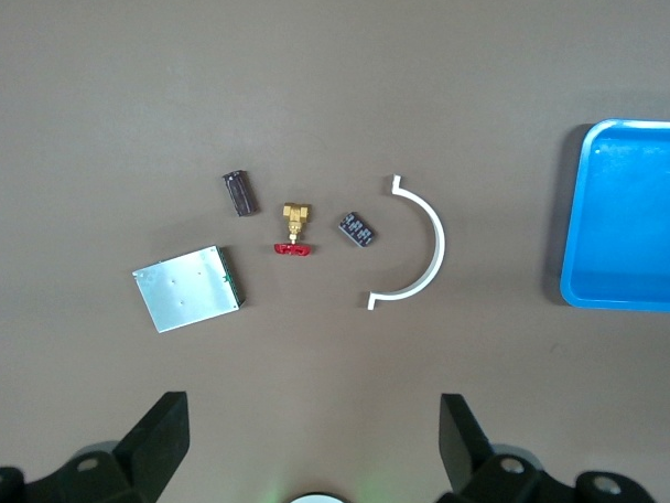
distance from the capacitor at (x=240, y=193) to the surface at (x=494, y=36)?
~40.6 cm
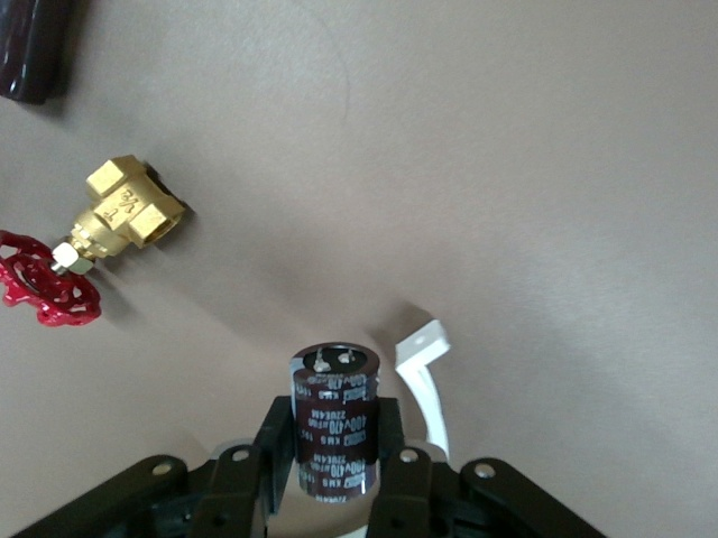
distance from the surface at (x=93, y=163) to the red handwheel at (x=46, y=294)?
~6.4 cm
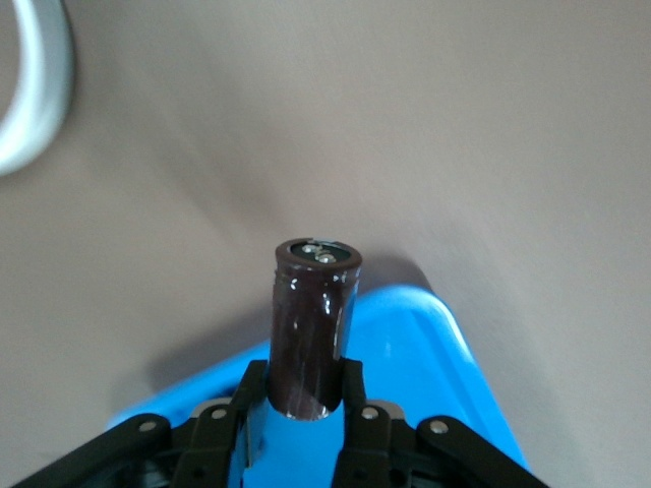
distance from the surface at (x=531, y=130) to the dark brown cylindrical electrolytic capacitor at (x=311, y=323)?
~18.8 cm
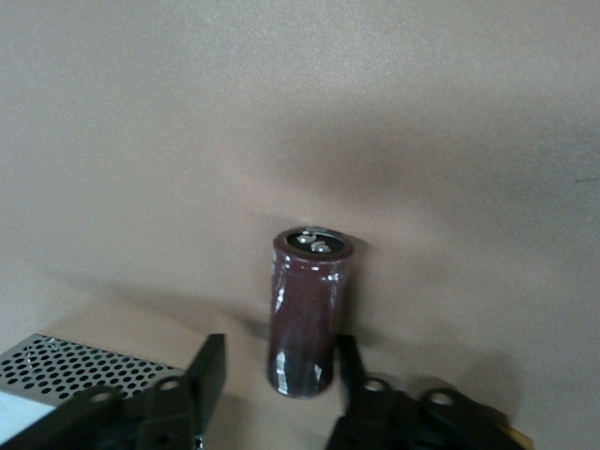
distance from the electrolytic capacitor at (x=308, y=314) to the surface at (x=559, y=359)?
~9.8 cm
